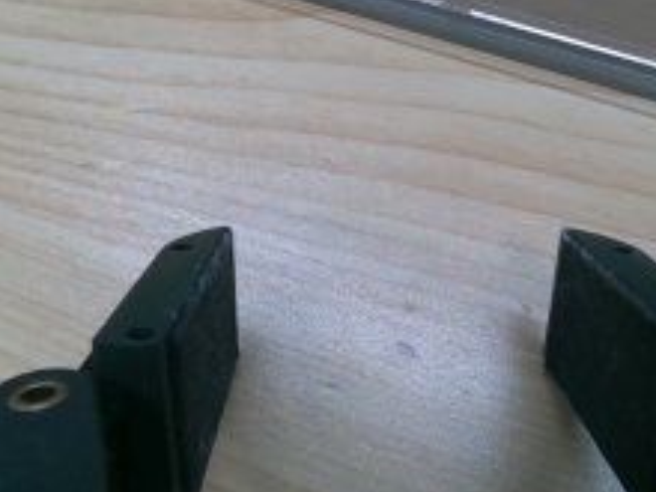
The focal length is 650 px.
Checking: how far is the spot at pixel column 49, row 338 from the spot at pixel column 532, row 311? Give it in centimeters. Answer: Approximately 8.2 cm
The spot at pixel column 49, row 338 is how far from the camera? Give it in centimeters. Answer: Approximately 11.0 cm
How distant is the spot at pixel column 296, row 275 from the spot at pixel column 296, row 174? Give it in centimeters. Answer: Approximately 2.2 cm
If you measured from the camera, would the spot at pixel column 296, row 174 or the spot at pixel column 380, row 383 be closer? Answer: The spot at pixel column 380, row 383
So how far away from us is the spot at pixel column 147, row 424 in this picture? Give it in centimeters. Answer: Approximately 6.3 cm
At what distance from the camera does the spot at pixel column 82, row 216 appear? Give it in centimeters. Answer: Approximately 12.2 cm
